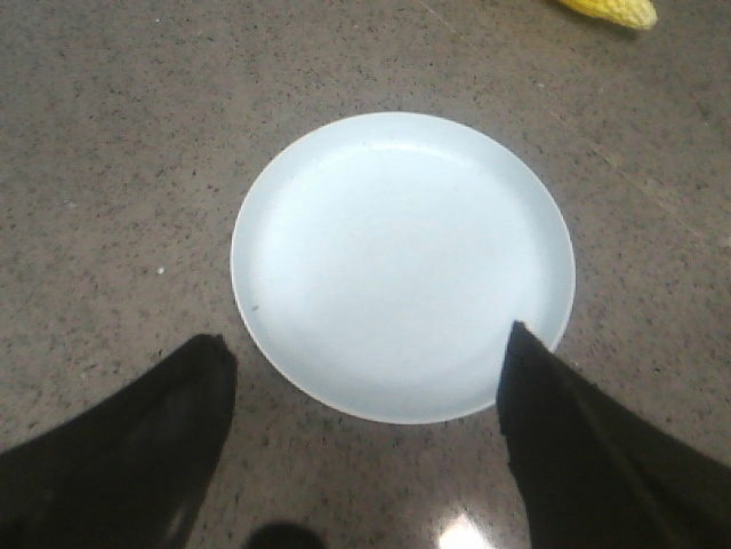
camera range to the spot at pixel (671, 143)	36.4 cm.
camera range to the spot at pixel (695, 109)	37.8 cm.
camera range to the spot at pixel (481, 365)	29.0 cm.
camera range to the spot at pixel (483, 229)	32.5 cm.
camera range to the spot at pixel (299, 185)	32.4 cm.
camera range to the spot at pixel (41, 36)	37.1 cm.
